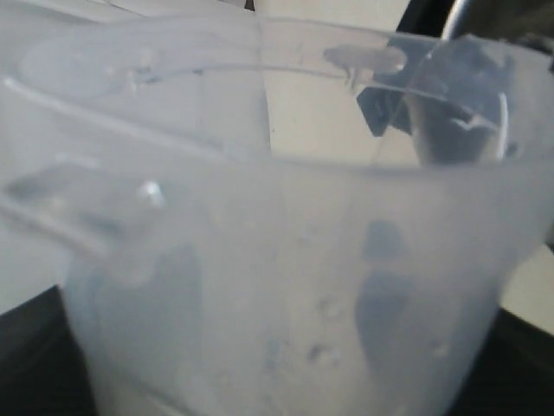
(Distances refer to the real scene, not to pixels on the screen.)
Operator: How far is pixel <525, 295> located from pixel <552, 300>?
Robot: About 0.5 in.
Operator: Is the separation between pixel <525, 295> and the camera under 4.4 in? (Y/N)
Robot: N
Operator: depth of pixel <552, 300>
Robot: 6.7 in or so.
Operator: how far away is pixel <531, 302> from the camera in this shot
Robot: It's 7.0 in away.
